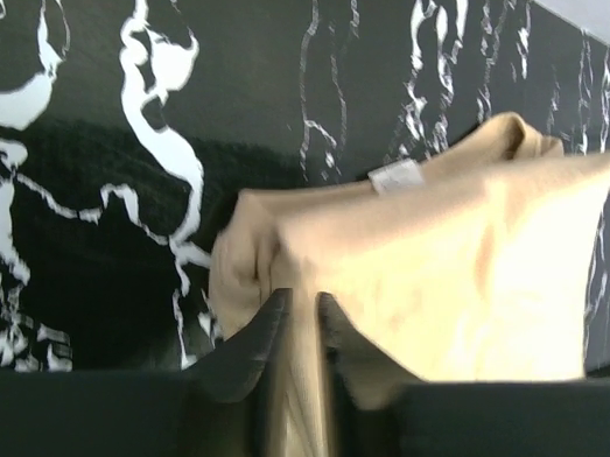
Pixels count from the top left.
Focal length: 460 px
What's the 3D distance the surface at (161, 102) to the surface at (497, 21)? I'd say 19.7 cm.
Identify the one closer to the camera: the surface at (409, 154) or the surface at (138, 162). The surface at (138, 162) is closer.
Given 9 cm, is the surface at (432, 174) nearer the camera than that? no
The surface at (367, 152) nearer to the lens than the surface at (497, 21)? yes
